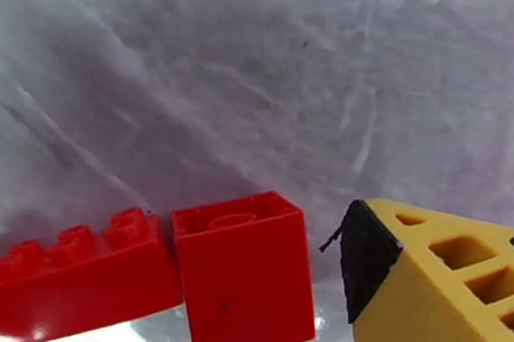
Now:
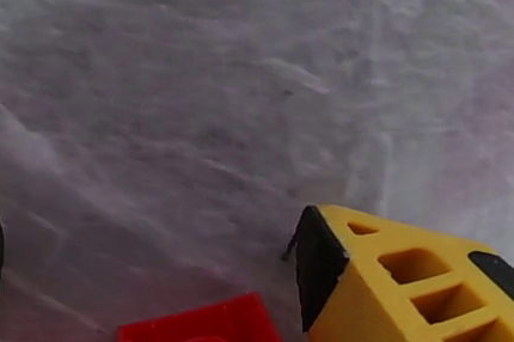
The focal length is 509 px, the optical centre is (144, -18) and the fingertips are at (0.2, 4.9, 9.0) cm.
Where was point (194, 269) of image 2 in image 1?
[227, 165]
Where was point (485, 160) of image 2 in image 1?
[448, 127]
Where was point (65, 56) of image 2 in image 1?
out of view
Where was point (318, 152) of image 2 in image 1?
[322, 91]
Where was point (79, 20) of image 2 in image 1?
out of view
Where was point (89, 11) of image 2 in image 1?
out of view
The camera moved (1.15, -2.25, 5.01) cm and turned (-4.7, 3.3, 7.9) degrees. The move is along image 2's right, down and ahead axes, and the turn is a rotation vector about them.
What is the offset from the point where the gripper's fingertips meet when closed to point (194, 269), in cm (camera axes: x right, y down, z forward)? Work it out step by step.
Same point in image 1: (227, 165)
Lens distortion: too large to triangulate
Depth by eye ≈ 9.4 cm
Right of the camera ≈ 1.1 cm
Down from the camera ≈ 6.1 cm
From the fingertips = (right, down, depth) − fingertips = (1.1, 6.1, 9.4) − (0.2, 4.9, 9.0) = (0.9, 1.2, 0.4) cm
Between the fingers? maybe
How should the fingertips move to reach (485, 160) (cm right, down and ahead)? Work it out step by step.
Same point in image 1: (448, 127)
Lens distortion: too large to triangulate
Depth by eye ≈ 9.7 cm
Right of the camera ≈ 8.6 cm
Down from the camera ≈ 4.5 cm
From the fingertips = (right, down, depth) − fingertips = (8.6, 4.5, 9.7) − (0.2, 4.9, 9.0) = (8.4, -0.4, 0.7) cm
Between the fingers? no
